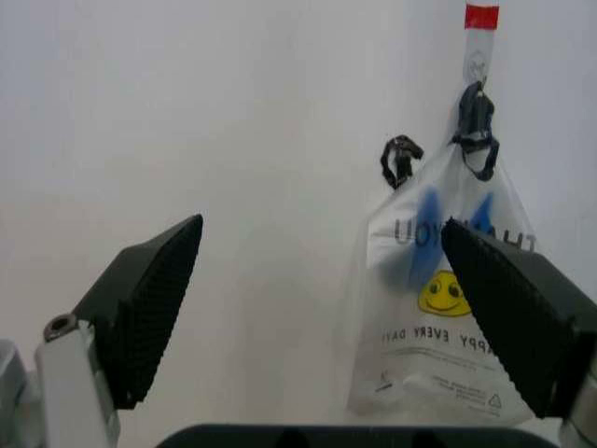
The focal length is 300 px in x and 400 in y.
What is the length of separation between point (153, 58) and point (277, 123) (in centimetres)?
18.9

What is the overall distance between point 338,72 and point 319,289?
25.5cm

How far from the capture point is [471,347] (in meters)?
0.505

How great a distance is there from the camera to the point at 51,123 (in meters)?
0.435

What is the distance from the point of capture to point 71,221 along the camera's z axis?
1.510 ft

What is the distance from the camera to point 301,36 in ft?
1.427

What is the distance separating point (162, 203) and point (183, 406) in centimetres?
26.5

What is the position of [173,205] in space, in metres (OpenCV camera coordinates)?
(-0.190, -0.026, 0.464)

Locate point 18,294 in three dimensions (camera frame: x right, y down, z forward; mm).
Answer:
(-441, 78, 474)

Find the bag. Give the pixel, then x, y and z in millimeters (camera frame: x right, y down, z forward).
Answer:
(438,309), at (242, 104, 514)

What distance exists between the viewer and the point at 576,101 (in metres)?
0.472

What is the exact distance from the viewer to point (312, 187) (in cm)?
47.2

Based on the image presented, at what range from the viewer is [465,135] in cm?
44.3

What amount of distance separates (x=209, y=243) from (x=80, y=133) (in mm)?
220

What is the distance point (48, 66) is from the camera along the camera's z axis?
42.3 centimetres
